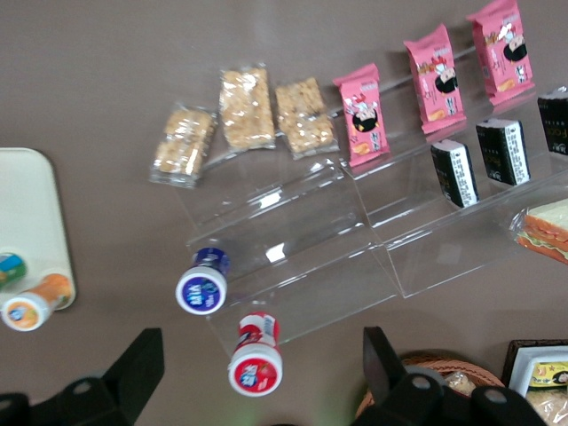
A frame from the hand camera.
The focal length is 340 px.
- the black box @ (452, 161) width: 4.1 cm
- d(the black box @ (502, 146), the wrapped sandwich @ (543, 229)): 10.2 cm
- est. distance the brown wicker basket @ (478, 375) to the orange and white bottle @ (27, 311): 72.1 cm
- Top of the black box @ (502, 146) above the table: 14.7 cm
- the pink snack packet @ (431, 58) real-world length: 11.8 cm
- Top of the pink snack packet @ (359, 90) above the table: 6.8 cm
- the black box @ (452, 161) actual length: 8.4 cm
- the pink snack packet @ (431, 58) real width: 5.1 cm
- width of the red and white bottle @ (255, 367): 4.8 cm
